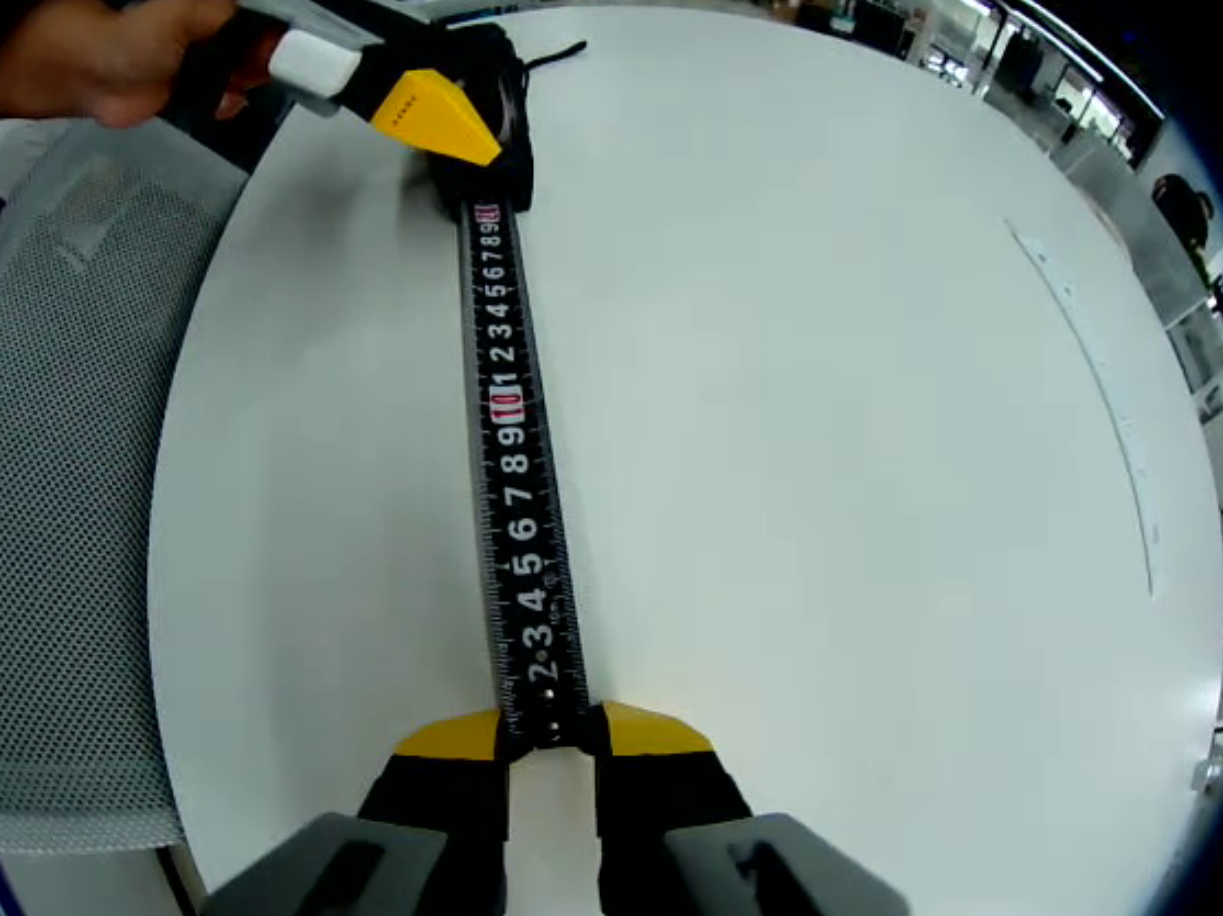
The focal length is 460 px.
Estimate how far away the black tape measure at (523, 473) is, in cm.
12.8
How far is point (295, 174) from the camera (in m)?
0.221
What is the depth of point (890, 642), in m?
0.123
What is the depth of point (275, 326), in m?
0.176
